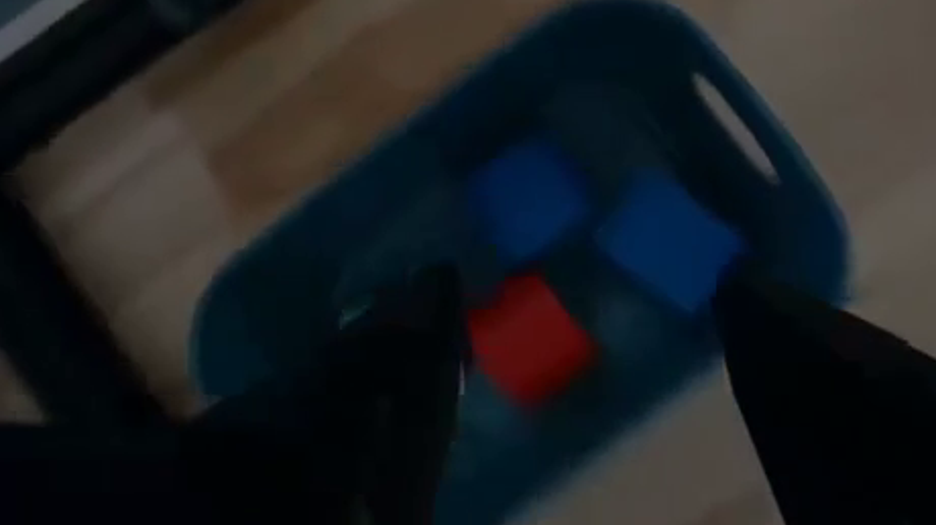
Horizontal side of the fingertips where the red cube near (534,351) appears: left
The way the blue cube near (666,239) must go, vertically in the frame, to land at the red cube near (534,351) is down.
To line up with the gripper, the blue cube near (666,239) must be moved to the left in this image.
